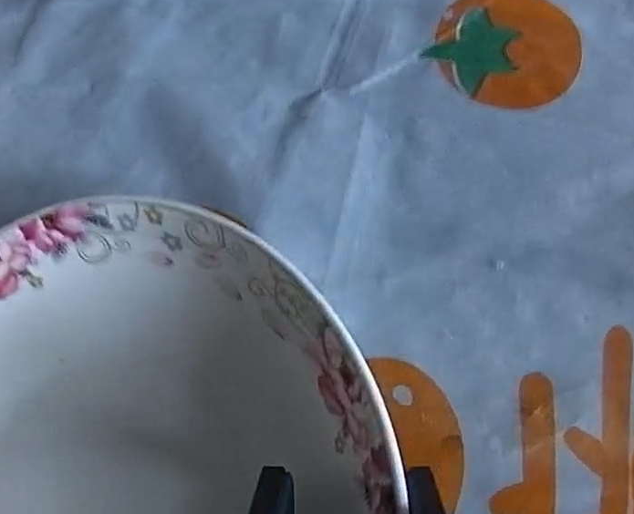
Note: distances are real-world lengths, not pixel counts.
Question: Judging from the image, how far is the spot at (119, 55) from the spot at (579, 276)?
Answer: Estimated: 19.6 cm.

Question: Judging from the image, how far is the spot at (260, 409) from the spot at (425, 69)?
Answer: Estimated: 12.3 cm.

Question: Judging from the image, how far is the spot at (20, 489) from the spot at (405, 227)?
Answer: Estimated: 14.3 cm.

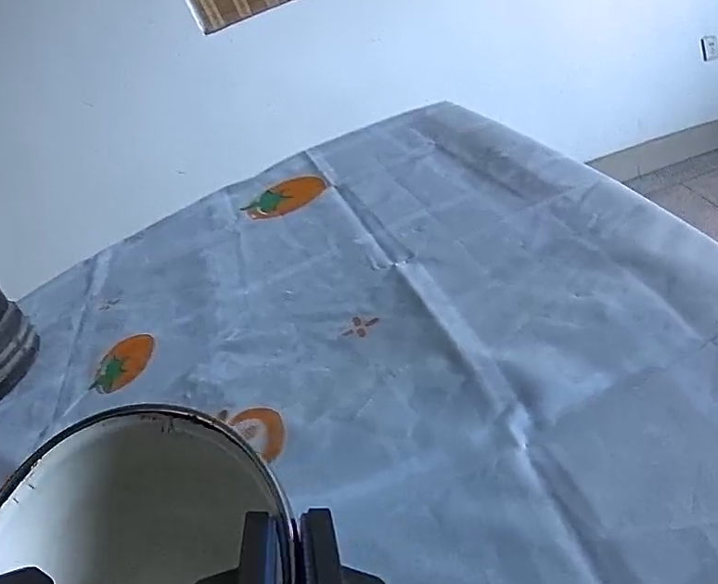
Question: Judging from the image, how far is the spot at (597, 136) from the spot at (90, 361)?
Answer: Estimated: 196.1 cm.

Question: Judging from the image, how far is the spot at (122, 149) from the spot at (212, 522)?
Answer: Estimated: 166.3 cm.

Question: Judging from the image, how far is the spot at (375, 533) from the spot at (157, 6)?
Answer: Estimated: 161.5 cm.

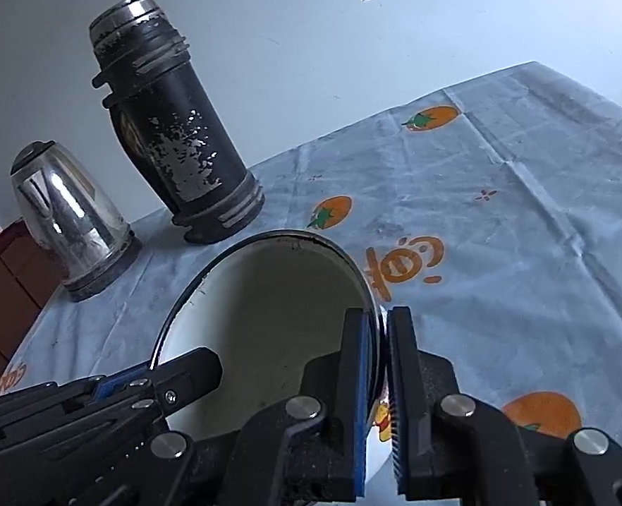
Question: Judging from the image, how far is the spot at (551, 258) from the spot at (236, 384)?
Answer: Estimated: 24.7 cm.

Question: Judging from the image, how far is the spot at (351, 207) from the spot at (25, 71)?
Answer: Estimated: 218.6 cm.

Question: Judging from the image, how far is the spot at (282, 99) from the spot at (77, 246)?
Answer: Estimated: 134.7 cm.

